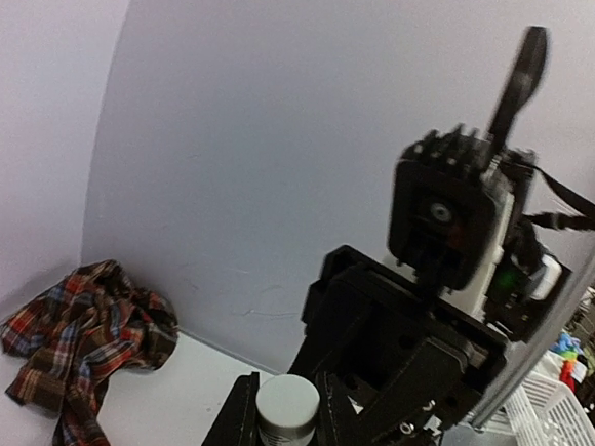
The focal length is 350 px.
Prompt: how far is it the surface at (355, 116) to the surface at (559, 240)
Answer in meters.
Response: 0.454

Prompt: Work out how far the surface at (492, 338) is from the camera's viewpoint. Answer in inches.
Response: 5.2

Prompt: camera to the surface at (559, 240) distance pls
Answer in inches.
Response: 21.1

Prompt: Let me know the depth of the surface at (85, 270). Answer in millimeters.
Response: 625

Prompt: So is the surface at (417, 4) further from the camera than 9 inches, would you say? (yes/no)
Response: yes

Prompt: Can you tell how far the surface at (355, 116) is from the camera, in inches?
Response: 21.7

